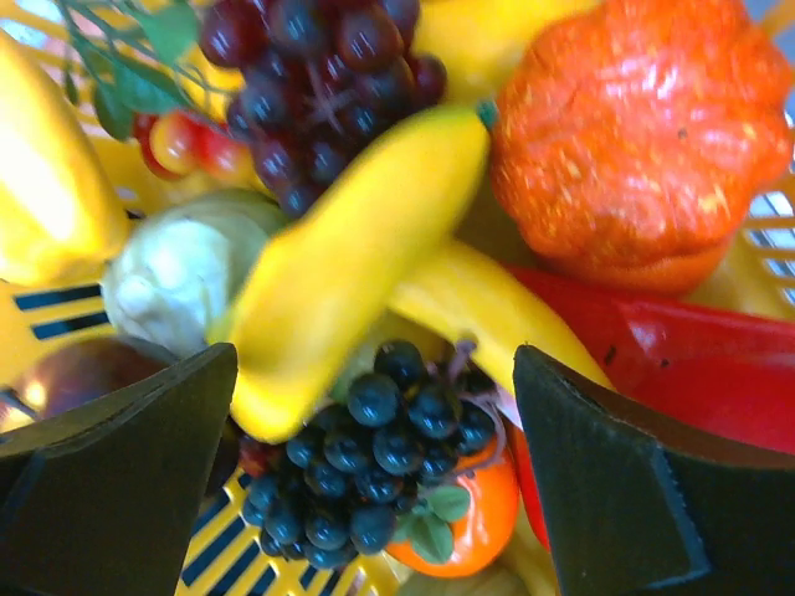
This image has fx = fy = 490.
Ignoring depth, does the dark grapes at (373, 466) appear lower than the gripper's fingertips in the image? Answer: Yes.
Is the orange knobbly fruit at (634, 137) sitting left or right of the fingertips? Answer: Hmm, right.
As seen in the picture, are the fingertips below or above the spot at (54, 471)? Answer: The fingertips appear above the spot at (54, 471) in the picture.
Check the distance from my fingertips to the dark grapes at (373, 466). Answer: It measures 5.2 cm.
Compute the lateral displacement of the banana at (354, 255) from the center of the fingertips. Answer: 0.5 cm to the left, more or less.
